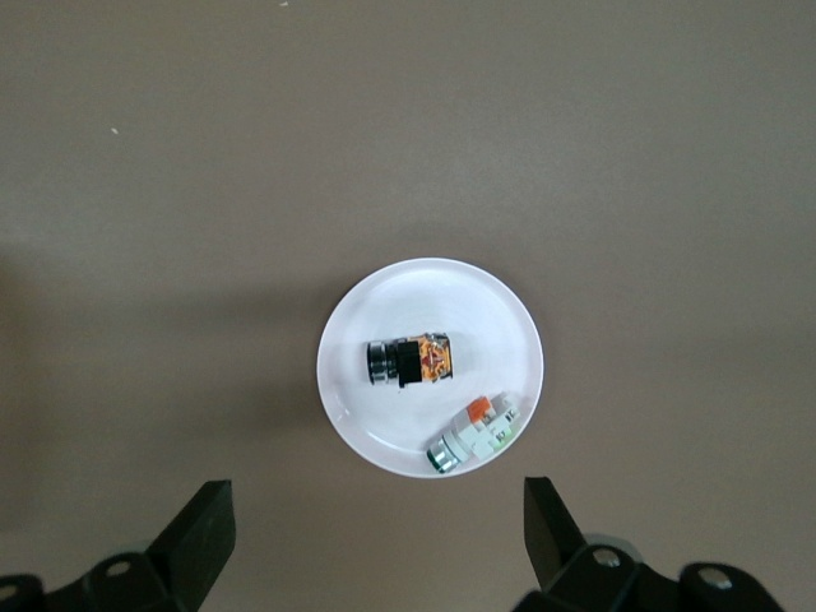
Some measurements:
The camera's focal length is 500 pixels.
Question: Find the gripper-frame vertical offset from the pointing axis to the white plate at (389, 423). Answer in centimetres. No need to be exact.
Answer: down: 7

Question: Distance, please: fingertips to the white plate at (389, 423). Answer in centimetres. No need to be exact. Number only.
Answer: 26

